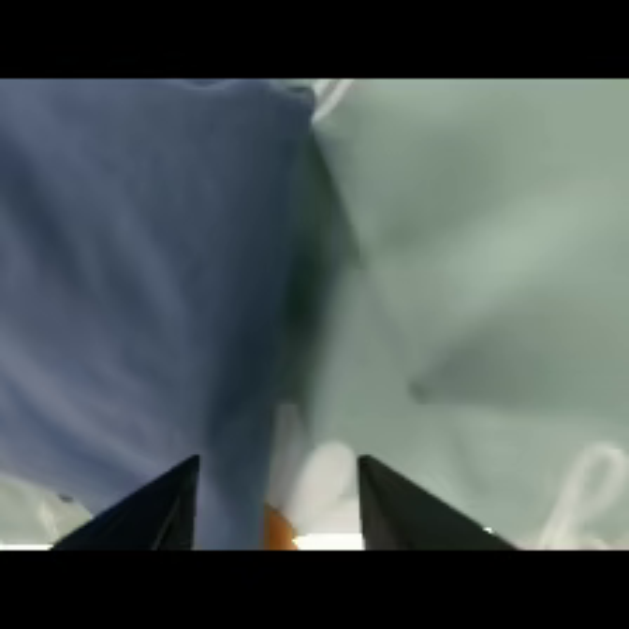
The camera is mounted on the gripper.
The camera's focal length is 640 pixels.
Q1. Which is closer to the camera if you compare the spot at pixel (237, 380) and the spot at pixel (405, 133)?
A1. spot at pixel (405, 133)

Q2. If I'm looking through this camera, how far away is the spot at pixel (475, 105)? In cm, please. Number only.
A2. 14.0

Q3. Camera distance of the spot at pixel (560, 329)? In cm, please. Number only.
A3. 14.5

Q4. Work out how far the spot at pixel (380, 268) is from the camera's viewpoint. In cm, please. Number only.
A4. 16.7

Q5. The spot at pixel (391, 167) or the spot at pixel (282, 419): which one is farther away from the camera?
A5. spot at pixel (282, 419)

